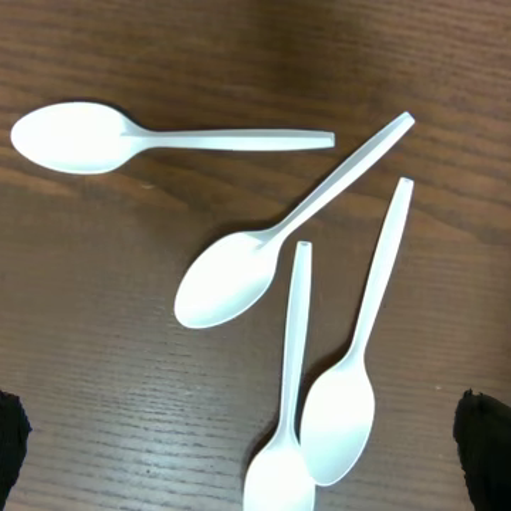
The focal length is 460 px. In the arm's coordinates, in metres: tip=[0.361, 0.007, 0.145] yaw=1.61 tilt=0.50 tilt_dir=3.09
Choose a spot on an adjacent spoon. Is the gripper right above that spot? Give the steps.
Adjacent spoon: pixel (338, 413)
Where the gripper would land: (219, 331)
Error right in the picture ≈ 0.063 m
Error up in the picture ≈ -0.043 m
Picture right, in the arm's axes = (cos(yaw), sin(yaw)) = (cos(1.61), sin(1.61)) = (-0.039, 0.999)
Picture up, in the arm's axes = (-sin(yaw), cos(yaw)) = (-0.999, -0.039)
Move = error right × picture right + error up × picture up = 0.063 × (-0.039, 0.999) + (-0.043) × (-0.999, -0.039) = (0.040, 0.065) m
Goal = tip + move = (0.361, 0.007) + (0.040, 0.065) = (0.401, 0.072) m
Distance to move = √(0.040² + 0.065²) = 0.076 m
Lined up (within 0.02 m)? 0.076 ≥ 0.02, so no
